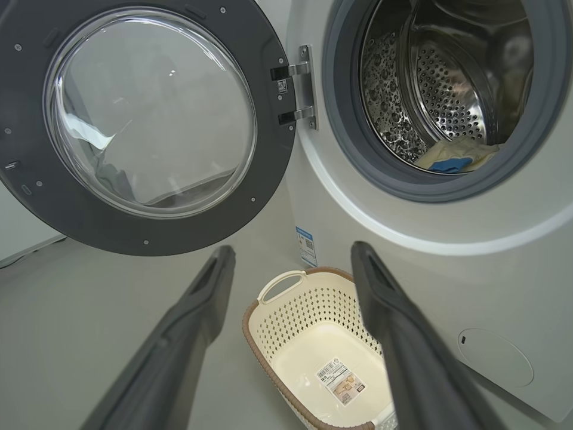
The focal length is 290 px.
What distance separates the clothes at (452,160) from the spot at pixel (243,299)?

551mm

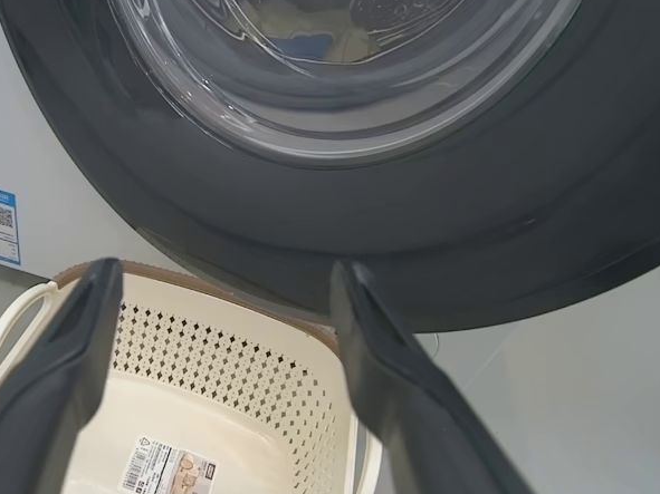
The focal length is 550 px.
What distance separates the spot at pixel (34,400) from the spot at pixel (464,441)?

57mm

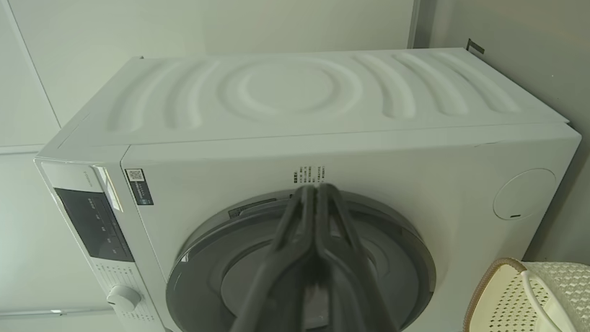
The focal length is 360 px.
What distance separates the spot at pixel (47,92) from the spot at pixel (55,35)?

175mm

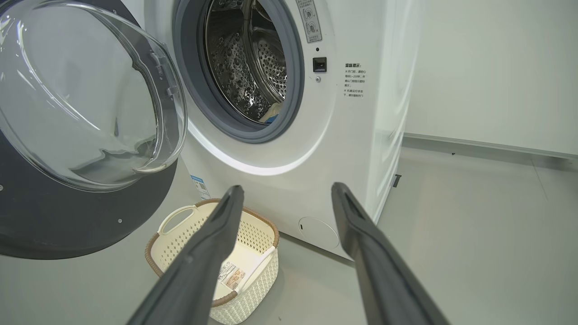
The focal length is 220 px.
What distance separates the drum at (244,54) from the spot at pixel (398,44)?

538mm

